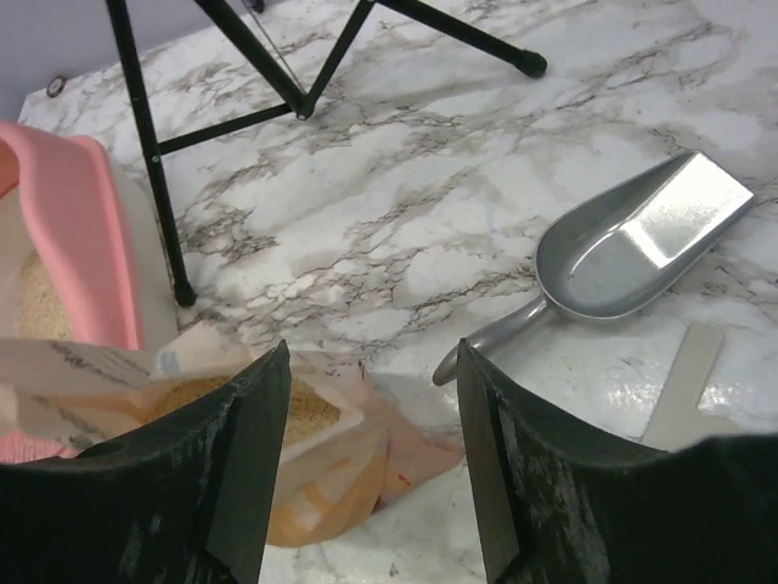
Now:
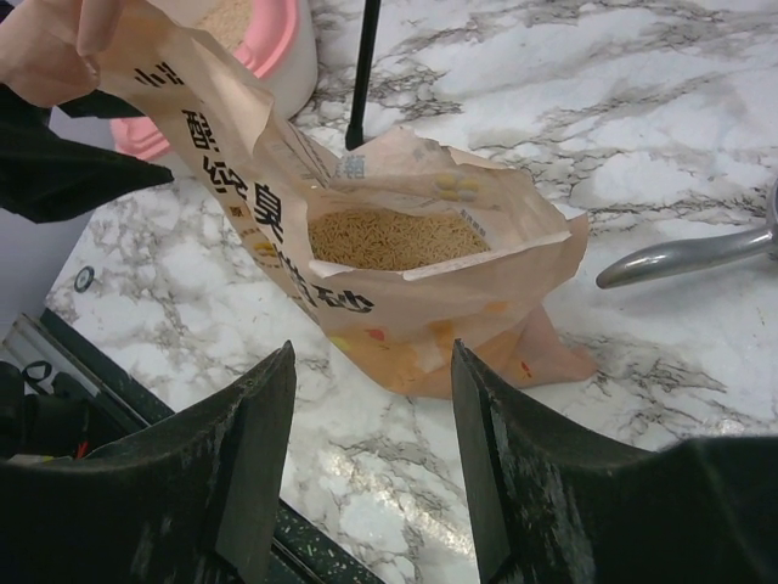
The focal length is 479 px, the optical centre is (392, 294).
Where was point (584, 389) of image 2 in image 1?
[459, 474]
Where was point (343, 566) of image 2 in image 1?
out of view
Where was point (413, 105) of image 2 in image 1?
[232, 246]
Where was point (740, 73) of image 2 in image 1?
[486, 164]
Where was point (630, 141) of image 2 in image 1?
[424, 239]
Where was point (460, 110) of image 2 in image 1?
[275, 242]
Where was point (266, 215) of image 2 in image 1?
hidden
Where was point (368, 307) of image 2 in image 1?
hidden
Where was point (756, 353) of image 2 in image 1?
[574, 396]
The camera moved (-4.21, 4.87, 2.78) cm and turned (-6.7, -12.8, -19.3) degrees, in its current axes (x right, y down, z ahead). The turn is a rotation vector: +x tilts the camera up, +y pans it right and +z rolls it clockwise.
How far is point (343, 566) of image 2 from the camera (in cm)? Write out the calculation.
Same point in image 1: out of view, so can't triangulate
Depth ~ 35.0 cm
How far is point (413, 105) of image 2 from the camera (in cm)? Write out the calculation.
Same point in image 1: (232, 246)
Lens distortion: small
Corrected for the turn = (232, 246) rotated by (6.7, 12.8, 19.3) degrees = (373, 161)
Disparity in y = 161 - 105 = 56 px
Pixels from centre = 161 - 294 = -133 px
Depth = (focal length * move down - pixels from centre * move ahead) / disparity = (479 * 4.87 - (-133) * 2.78) / 56 = (2332.73 - (-369.74)) / 56 = 2702.47 / 56 = 48.3 cm
